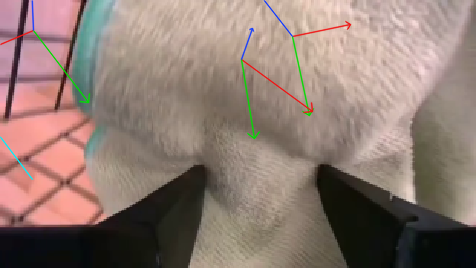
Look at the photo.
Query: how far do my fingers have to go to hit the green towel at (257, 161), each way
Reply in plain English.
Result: The three-part move needed to put the fingertips on the green towel at (257, 161) is 0.00 metres to the left, 0.01 metres up and 0.00 metres back.
